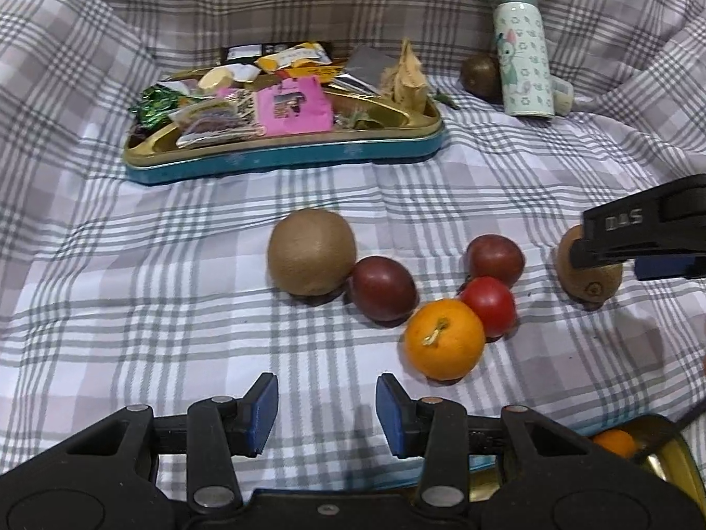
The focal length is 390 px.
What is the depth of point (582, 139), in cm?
37.8
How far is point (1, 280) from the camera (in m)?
0.249
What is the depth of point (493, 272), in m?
0.226
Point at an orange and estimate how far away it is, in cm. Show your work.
Location: (443, 336)
Edge pixels: (416, 368), (472, 311)
Size in the image = sqrt((472 - 416)^2 + (368 - 311)^2) = 80 px
True size: about 4.2 cm
Distance = focal length * true size / size in the image = 390 * 4.2 / 80 = 20.5 cm
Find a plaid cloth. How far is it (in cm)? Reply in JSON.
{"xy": [70, 294], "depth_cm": 23.6}
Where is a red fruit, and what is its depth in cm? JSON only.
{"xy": [486, 296], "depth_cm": 21.1}
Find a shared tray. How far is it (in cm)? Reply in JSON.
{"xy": [397, 134], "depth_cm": 30.9}
